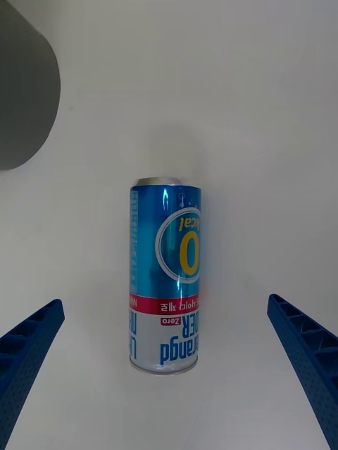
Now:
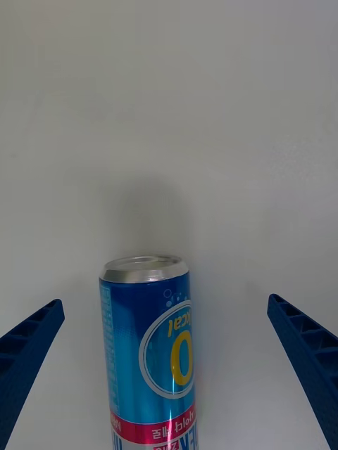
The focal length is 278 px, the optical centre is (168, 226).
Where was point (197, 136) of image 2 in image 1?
[216, 90]
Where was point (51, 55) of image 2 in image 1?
[108, 31]
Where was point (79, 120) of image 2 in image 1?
[125, 80]
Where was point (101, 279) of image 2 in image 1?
[131, 187]
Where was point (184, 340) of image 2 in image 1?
[192, 239]
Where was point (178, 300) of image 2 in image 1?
[189, 204]
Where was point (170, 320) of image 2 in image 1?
[181, 218]
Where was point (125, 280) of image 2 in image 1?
[150, 183]
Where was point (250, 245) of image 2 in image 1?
[253, 176]
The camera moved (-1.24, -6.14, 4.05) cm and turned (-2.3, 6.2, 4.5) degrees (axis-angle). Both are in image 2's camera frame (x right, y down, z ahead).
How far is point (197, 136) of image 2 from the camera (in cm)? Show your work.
Same point in image 1: (216, 90)
Lens distortion: small
With the camera's turn undone = (216, 90) rotated by (2.3, -6.2, -4.5) degrees = (175, 75)
Disparity in y = 75 - 136 = -61 px
Pixels from centre = 75 - 226 = -151 px
Depth = (focal length * move down - pixels from centre * move ahead) / disparity = (278 * (-6.14) - (-151) * 4.05) / (-61) = (-1706.92 - (-611.55)) / (-61) = -1095.37 / (-61) = 18.0 cm
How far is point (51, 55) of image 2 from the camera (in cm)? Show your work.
Same point in image 1: (108, 31)
Lens distortion: small
With the camera's turn undone = (108, 31) rotated by (2.3, -6.2, -4.5) degrees = (57, 14)
Disparity in y = 14 - 55 = -41 px
Pixels from centre = 14 - 226 = -212 px
Depth = (focal length * move down - pixels from centre * move ahead) / disparity = (278 * (-6.14) - (-212) * 4.05) / (-41) = (-1706.92 - (-858.6)) / (-41) = -848.32 / (-41) = 20.7 cm
